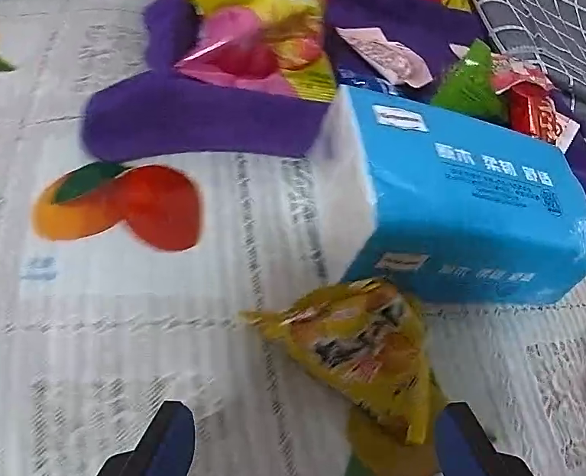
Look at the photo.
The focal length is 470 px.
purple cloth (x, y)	(202, 119)
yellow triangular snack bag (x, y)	(362, 344)
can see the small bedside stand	no
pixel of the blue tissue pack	(465, 203)
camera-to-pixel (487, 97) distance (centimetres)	30.8
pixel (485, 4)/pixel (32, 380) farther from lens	pixel (485, 4)
